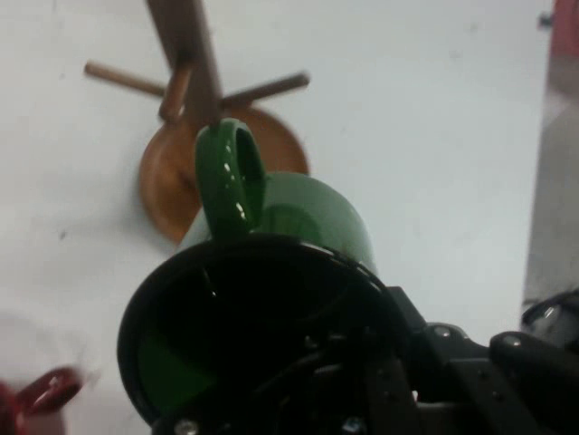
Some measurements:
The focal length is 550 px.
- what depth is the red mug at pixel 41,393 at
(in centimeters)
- Approximately 38.6 cm.
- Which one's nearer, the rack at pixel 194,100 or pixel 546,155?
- The rack at pixel 194,100, by the look of it.
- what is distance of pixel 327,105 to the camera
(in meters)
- That's 0.533 m.
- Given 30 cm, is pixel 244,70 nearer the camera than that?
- No
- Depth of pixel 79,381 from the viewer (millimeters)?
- 428 mm, roughly.
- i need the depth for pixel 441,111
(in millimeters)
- That's 535 mm.
